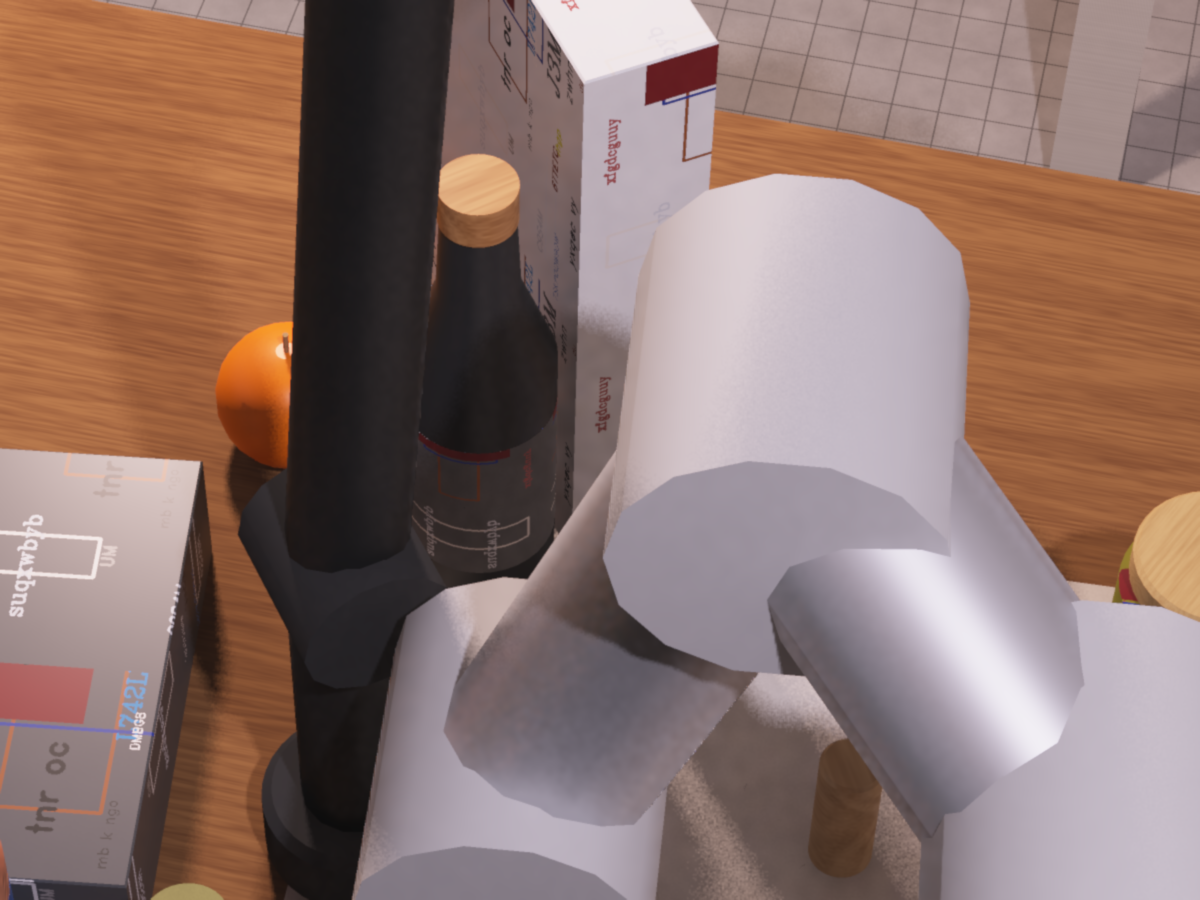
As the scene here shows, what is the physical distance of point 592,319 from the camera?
128.8 centimetres

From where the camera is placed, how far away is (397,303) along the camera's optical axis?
41.46 inches

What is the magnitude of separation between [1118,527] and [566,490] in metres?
0.23

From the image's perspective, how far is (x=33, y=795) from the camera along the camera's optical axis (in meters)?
1.25

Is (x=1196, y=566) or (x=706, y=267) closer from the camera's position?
(x=706, y=267)

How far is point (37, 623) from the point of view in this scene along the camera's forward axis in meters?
1.30

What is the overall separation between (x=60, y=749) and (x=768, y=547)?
0.43 meters

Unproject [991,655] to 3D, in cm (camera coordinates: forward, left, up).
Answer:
(91.2, -10.5, -5.5)

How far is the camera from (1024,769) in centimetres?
90.5

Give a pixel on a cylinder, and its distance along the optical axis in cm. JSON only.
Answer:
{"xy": [843, 812], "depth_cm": 126.9}

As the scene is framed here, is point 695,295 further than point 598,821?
No

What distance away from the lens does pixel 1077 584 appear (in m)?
1.40

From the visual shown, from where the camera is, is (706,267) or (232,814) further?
(232,814)

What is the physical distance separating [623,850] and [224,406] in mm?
387

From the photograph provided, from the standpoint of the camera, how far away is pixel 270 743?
1.34 meters

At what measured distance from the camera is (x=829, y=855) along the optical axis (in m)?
1.29

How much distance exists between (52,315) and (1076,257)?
0.45 meters

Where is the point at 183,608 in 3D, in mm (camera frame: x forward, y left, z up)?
(1327, 163, -62)
